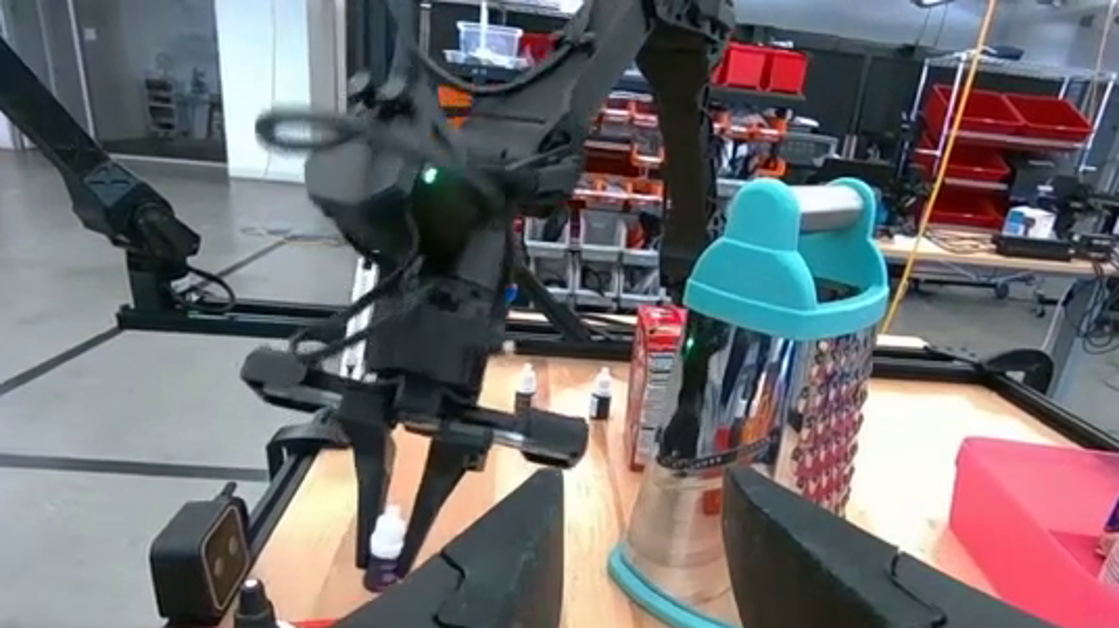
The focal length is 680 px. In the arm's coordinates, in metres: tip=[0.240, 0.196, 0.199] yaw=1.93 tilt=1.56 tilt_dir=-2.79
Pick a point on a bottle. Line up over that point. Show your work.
Bottle: pixel (389, 530)
Spot straight below the gripper: below the picture
Error right in the picture ~ -0.100 m
Error up in the picture ~ 0.201 m
Picture right, in the arm's axes = (cos(yaw), sin(yaw)) = (cos(1.93), sin(1.93)) = (-0.352, 0.936)
Picture up, in the arm's axes = (-sin(yaw), cos(yaw)) = (-0.936, -0.352)
Move = error right * picture right + error up * picture up = -0.100 * (-0.352, 0.936) + 0.201 * (-0.936, -0.352) = (-0.153, -0.164) m
New position = tip + move = (0.240, 0.196) + (-0.153, -0.164) = (0.087, 0.032) m
Distance to move = sqrt((-0.153)**2 + (-0.164)**2) = 0.224 m
Already lined up (within 0.02 m)? 0.224 >= 0.02, so no
